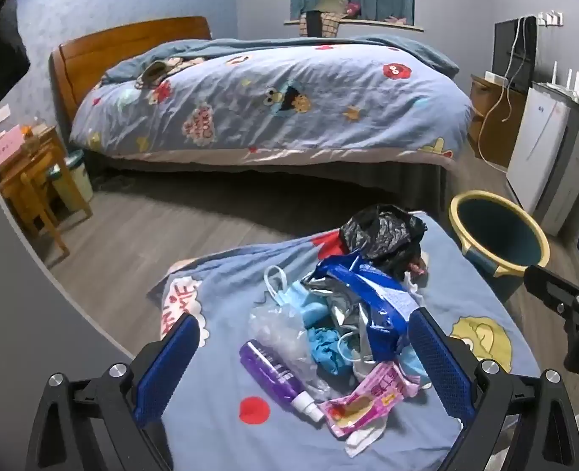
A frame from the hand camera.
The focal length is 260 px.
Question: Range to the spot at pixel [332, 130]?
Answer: The spot at pixel [332, 130] appears at a camera distance of 0.639 meters.

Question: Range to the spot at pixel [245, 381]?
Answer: The spot at pixel [245, 381] appears at a camera distance of 0.280 meters.

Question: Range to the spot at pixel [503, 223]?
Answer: The spot at pixel [503, 223] appears at a camera distance of 0.492 meters.

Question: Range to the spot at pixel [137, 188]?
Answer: The spot at pixel [137, 188] appears at a camera distance of 1.169 meters.

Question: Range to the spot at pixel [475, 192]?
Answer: The spot at pixel [475, 192] appears at a camera distance of 0.499 meters.

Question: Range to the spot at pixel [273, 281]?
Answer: The spot at pixel [273, 281] appears at a camera distance of 0.393 meters.

